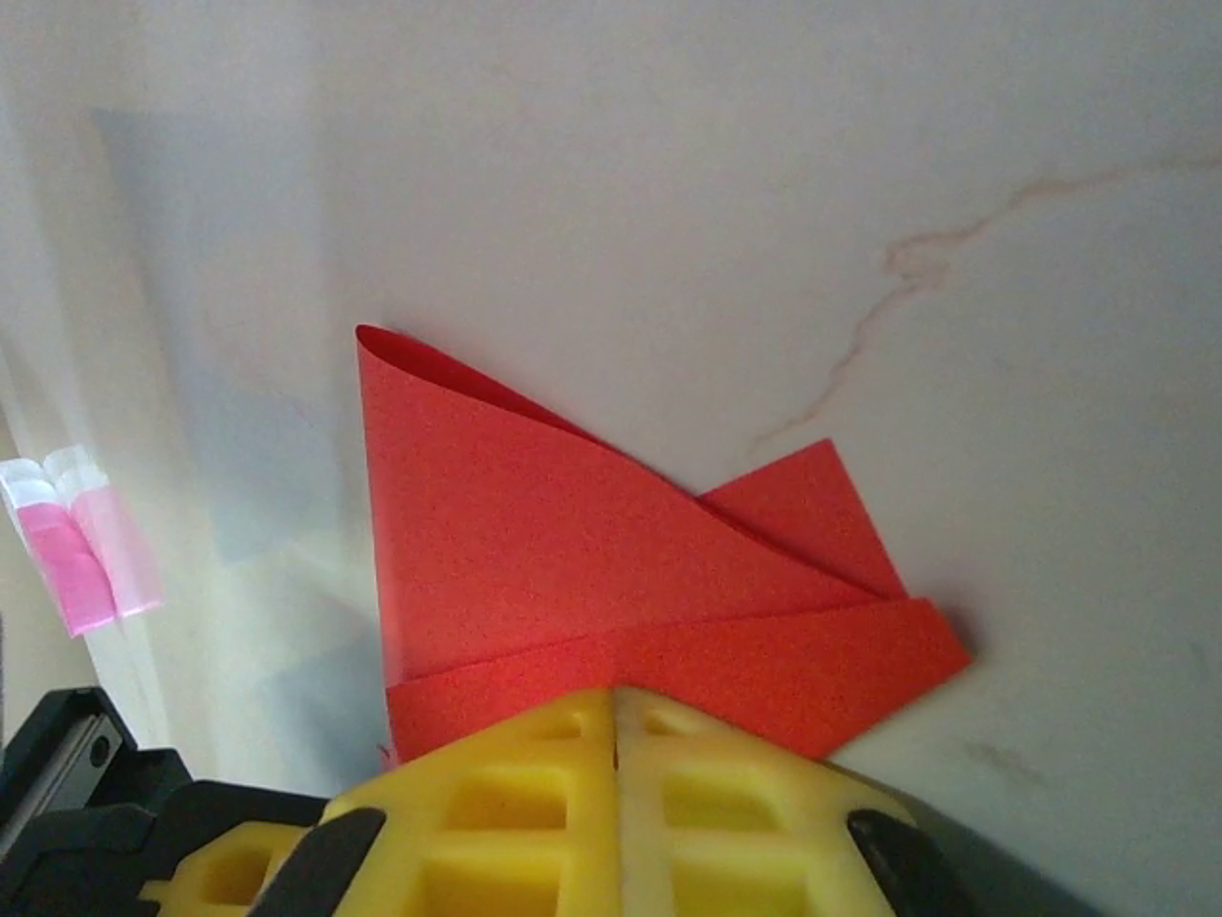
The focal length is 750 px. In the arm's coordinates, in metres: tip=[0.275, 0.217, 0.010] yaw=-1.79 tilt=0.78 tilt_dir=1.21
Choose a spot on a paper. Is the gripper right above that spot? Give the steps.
Paper: pixel (573, 554)
Spot straight below the gripper: (626, 721)
Gap right in the picture: about -0.005 m
Gap up in the picture: about 0.023 m
Picture right, in the arm's axes = (cos(yaw), sin(yaw)) = (cos(-1.79), sin(-1.79)) = (-0.217, -0.976)
Picture up, in the arm's axes = (-sin(yaw), cos(yaw)) = (0.976, -0.217)
Move = gap right * picture right + gap up * picture up = -0.005 * (-0.217, -0.976) + 0.023 * (0.976, -0.217) = (0.024, 0.000) m
Goal = tip + move = (0.275, 0.217) + (0.024, 0.000) = (0.299, 0.217) m
Length of the move = sqrt(0.024^2 + 0.000^2) = 0.024 m
Lined up (within 0.02 m)? 0.024 >= 0.02, so no
